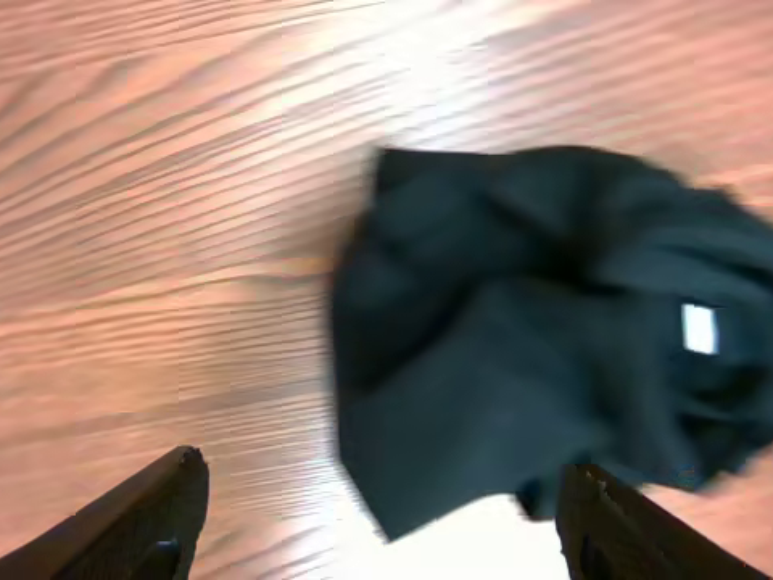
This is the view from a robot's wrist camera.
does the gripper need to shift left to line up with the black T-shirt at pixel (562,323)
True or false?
False.

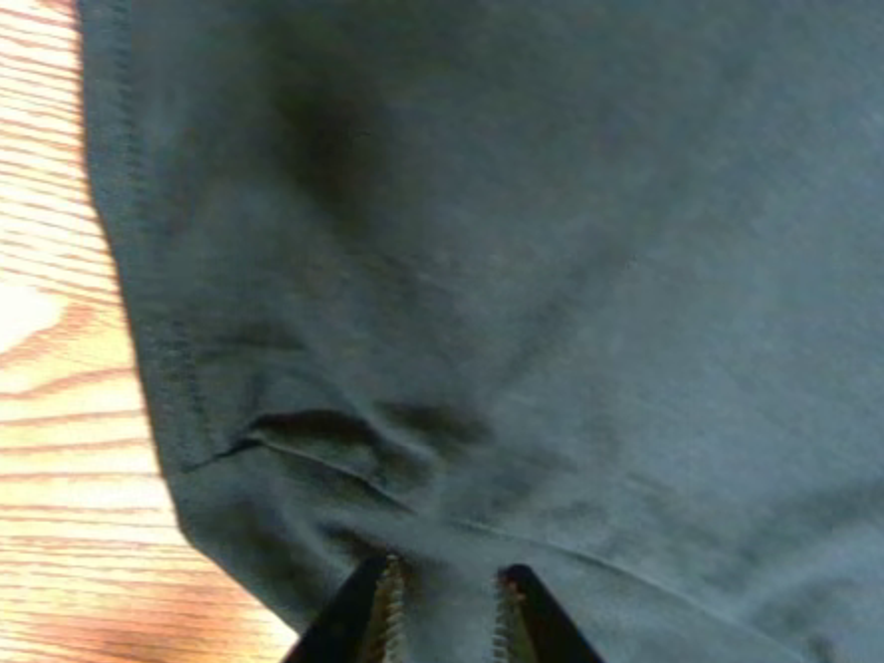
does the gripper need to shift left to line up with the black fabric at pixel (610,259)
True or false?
False.

